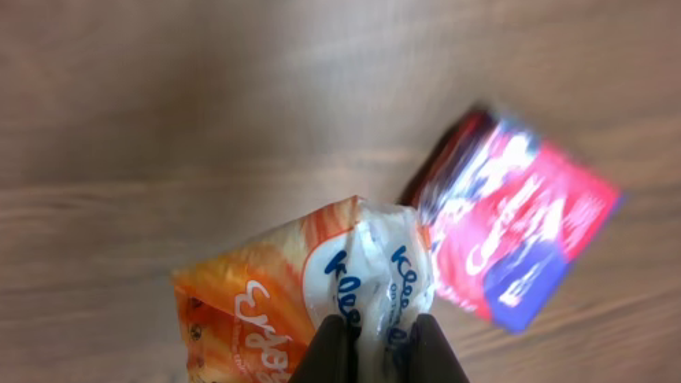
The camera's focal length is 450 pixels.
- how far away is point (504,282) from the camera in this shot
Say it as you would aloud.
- Thirty-one centimetres.
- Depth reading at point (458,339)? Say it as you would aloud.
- Thirty-nine centimetres.
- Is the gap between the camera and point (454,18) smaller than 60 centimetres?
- Yes.
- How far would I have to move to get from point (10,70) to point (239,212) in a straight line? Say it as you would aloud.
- Sixteen centimetres.
